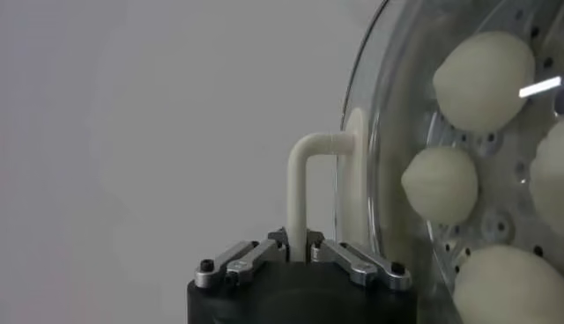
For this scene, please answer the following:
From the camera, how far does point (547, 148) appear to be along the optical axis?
0.501 feet

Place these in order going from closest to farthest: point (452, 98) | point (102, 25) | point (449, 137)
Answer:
point (452, 98)
point (449, 137)
point (102, 25)

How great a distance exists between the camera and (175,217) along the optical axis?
51.2 cm

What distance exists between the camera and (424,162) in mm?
286

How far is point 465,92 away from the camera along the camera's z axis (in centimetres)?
22.8

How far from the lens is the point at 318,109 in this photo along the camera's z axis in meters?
0.559

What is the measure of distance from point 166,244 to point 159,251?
1.6 centimetres

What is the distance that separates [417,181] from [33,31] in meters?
0.688

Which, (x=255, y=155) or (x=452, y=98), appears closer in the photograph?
(x=452, y=98)

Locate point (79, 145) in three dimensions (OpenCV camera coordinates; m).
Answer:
(-0.362, -0.031, 0.510)

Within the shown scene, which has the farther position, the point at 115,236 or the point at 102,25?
the point at 102,25

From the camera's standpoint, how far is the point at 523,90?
21.2 centimetres

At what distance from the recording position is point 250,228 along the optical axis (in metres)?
0.522

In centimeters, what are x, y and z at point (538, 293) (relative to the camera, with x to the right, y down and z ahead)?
(15.2, 7.7, 17.1)

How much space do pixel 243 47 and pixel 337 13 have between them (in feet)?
0.670

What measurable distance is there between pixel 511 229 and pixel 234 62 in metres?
0.496

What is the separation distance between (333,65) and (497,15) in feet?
1.104

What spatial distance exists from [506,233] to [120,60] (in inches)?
24.72

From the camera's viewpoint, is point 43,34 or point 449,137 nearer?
point 449,137

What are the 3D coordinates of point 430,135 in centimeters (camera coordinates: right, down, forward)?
(14.8, -2.8, 29.1)

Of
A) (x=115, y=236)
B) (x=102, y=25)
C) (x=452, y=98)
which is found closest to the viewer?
(x=452, y=98)

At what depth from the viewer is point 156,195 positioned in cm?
51.3

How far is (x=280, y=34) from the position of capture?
57.2 cm
